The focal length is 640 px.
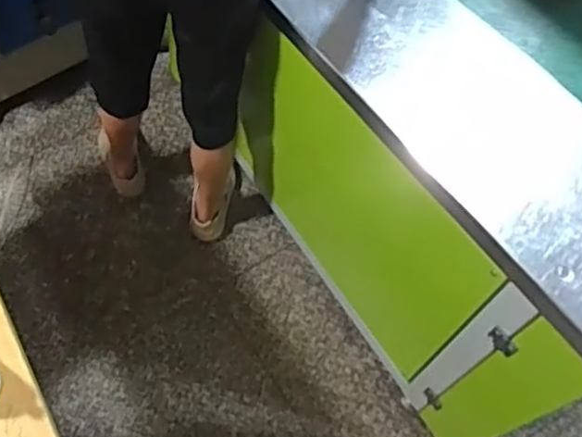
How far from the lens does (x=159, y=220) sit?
163.2cm

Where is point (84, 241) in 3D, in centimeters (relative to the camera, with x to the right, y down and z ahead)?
(-53.0, 6.1, 157.3)

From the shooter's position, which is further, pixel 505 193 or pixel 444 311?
pixel 444 311

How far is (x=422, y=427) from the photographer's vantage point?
1.463 meters

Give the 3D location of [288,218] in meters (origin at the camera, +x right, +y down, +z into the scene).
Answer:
(-0.016, -0.001, 1.535)

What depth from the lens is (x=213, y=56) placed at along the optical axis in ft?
3.570

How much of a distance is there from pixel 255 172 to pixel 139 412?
0.641m

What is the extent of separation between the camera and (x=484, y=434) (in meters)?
1.347

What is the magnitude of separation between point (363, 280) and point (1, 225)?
3.023ft

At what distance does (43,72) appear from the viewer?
1.678 m

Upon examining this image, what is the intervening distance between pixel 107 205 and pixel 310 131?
63.1 centimetres

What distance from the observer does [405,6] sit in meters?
1.037

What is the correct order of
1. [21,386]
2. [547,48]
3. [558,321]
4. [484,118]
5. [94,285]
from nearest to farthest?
1. [21,386]
2. [558,321]
3. [484,118]
4. [547,48]
5. [94,285]

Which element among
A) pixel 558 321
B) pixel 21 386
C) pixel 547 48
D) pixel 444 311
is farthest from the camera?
pixel 444 311

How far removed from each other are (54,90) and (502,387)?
4.361 feet

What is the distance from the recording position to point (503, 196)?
0.909 meters

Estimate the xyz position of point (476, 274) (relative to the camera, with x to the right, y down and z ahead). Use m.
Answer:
(0.325, 0.099, 1.285)

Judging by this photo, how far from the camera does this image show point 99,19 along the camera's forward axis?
1.074 metres

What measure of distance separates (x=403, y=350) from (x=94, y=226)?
0.791 m

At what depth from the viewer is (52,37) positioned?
5.096 feet

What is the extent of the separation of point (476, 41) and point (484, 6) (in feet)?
0.426

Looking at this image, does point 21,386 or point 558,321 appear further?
point 558,321

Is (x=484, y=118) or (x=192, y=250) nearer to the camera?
(x=484, y=118)
